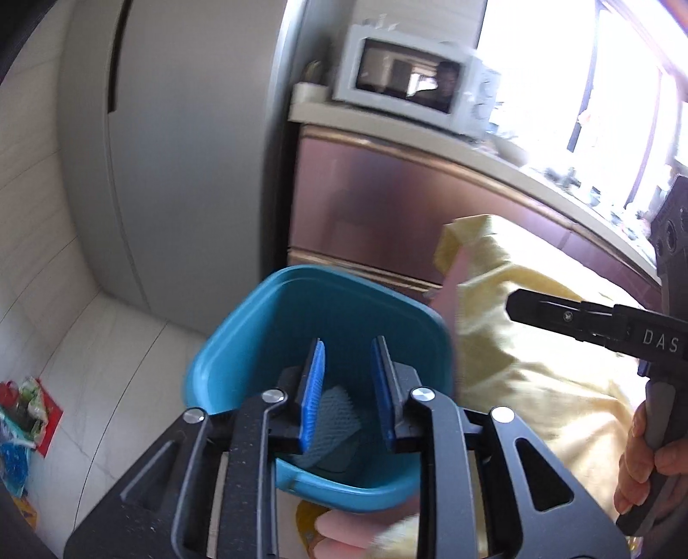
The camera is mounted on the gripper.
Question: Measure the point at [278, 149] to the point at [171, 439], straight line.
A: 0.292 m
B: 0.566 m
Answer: B

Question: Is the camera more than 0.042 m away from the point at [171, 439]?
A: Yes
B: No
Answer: A

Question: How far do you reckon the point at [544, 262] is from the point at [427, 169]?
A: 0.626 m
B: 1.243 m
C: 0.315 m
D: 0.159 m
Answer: C

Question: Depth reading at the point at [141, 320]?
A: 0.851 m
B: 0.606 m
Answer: A

